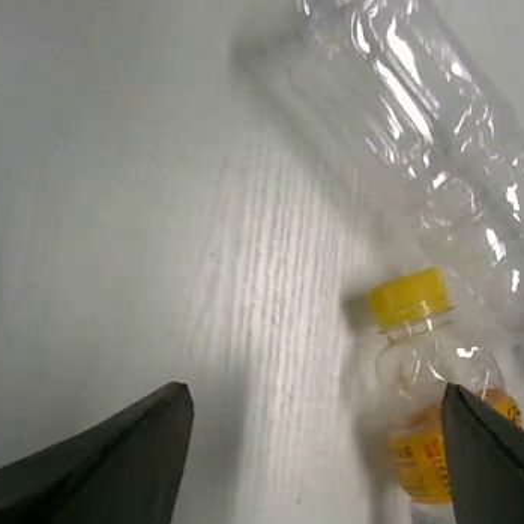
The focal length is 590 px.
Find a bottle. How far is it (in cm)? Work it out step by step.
Pixel: (358, 57)
Opposite edges: (403, 224), (522, 129)
Size in pixels = sqrt((522 - 403)^2 + (224 - 129)^2) = 152 px
Actual size: about 6.4 cm
Distance from the camera = focal length * actual size / size in pixels = 590 * 6.4 / 152 = 24.8 cm
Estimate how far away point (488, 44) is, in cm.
28.8
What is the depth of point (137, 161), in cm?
23.1
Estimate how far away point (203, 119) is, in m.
0.240
